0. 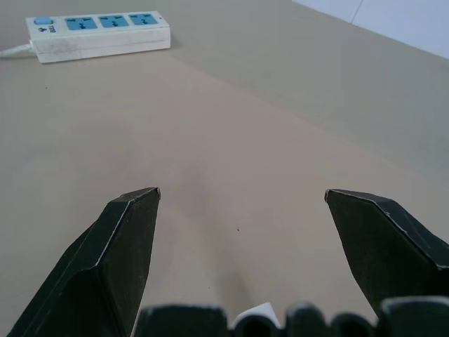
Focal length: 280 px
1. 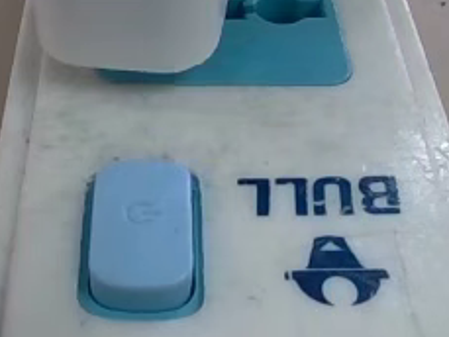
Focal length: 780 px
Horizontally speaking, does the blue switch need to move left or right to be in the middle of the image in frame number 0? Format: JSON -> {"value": "right"}
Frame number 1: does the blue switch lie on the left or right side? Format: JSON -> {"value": "left"}
